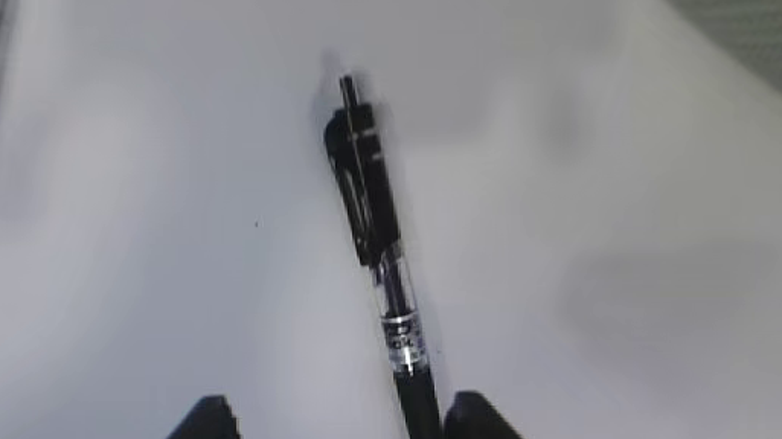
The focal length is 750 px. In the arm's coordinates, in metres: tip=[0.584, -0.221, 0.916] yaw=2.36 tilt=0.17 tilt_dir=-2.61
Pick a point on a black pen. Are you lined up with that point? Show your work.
Black pen: pixel (351, 136)
Where the gripper would land: (312, 244)
Error right in the image: about 0.011 m
Error up in the image: about 0.034 m
Image right, in the arm's axes = (cos(yaw), sin(yaw)) = (cos(2.36), sin(2.36)) = (-0.710, 0.704)
Image up, in the arm's axes = (-sin(yaw), cos(yaw)) = (-0.704, -0.710)
Move = error right * image right + error up * image up = 0.011 * (-0.710, 0.704) + 0.034 * (-0.704, -0.710) = (-0.032, -0.016) m
New position = tip + move = (0.584, -0.221) + (-0.032, -0.016) = (0.552, -0.237) m
Distance to move = sqrt((-0.032)^2 + (-0.016)^2) = 0.036 m
Lined up (within 0.02 m)? 0.036 >= 0.02, so no
